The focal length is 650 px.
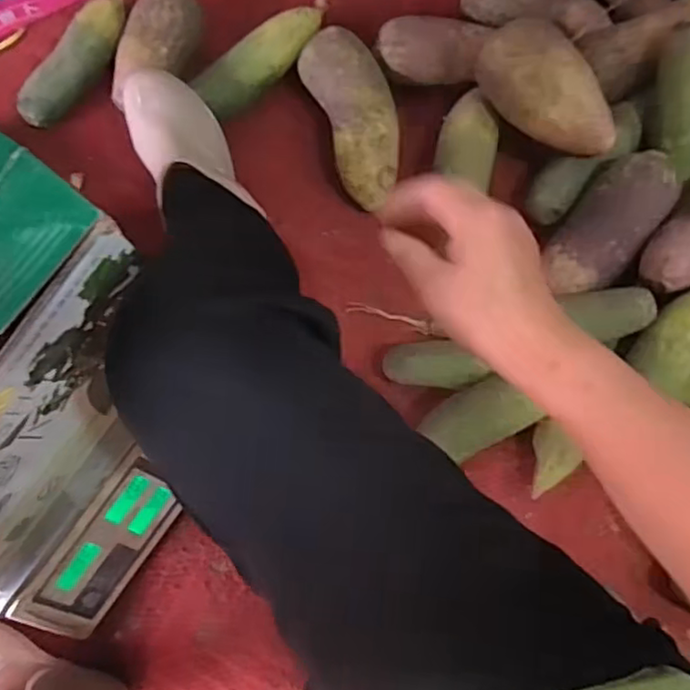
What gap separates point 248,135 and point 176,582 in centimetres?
50.4

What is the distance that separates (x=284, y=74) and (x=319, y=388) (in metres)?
0.494

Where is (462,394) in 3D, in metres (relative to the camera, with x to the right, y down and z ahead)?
(0.115, 0.050, 0.662)

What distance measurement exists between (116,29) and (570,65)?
0.489 meters

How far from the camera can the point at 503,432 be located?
2.134ft

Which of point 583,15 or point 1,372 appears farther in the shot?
point 583,15

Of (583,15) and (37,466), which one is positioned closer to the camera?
(37,466)

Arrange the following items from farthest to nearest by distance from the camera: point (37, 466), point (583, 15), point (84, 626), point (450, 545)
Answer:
point (583, 15), point (84, 626), point (37, 466), point (450, 545)

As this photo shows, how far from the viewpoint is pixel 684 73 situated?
659mm

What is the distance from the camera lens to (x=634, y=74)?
0.700 meters

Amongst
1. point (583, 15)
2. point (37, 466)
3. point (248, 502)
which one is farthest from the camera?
point (583, 15)

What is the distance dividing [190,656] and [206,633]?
0.030 metres

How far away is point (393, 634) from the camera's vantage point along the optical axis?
1.160 feet

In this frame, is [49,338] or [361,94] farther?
[361,94]

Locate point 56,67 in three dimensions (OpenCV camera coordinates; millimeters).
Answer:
(-322, -309, 704)

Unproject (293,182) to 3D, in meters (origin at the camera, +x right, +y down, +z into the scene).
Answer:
(-0.062, -0.186, 0.752)

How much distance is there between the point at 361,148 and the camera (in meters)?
0.695

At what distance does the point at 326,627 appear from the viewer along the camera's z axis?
0.350 meters

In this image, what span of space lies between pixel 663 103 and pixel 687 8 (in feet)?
0.283

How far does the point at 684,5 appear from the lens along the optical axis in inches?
26.44

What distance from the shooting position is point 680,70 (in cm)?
65.9

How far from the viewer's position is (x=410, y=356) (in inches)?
27.02

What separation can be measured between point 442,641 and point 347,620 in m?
0.056
